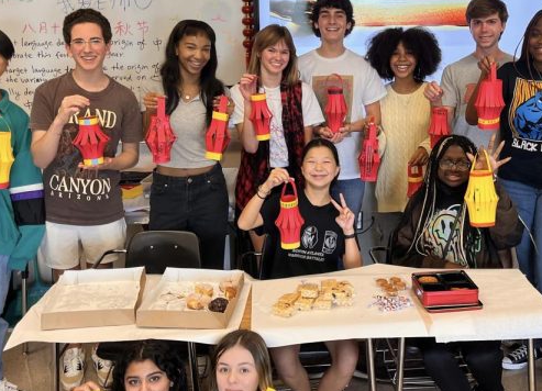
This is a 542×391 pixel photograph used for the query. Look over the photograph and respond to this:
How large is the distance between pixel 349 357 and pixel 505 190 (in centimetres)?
107

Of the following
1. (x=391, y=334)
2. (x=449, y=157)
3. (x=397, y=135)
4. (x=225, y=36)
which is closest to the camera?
(x=391, y=334)

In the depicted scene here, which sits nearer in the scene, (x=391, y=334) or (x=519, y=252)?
(x=391, y=334)

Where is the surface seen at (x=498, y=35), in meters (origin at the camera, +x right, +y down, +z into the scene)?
(1.22, -0.86, 3.35)

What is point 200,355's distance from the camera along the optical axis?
3507mm

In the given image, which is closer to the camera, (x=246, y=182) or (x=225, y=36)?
(x=246, y=182)

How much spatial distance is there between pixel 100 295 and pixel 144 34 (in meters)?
2.18

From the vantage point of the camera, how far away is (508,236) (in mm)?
2904

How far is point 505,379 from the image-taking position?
3.36 meters

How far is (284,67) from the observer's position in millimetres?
3200

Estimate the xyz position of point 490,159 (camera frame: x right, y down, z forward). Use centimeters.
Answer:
(93, -15, 268)

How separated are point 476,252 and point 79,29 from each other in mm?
2045

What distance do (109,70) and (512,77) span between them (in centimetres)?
253

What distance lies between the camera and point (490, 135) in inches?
138

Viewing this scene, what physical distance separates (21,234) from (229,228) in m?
1.04

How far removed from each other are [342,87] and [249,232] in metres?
0.95

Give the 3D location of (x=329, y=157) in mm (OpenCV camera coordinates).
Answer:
(259, -167, 2855)

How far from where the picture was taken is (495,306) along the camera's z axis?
7.89 feet

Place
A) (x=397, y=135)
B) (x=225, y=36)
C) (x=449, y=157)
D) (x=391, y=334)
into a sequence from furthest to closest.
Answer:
(x=225, y=36) > (x=397, y=135) > (x=449, y=157) > (x=391, y=334)

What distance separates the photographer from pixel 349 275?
2737mm

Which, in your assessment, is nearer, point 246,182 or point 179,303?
point 179,303

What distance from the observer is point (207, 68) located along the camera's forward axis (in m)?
3.24

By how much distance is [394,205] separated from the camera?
3675mm
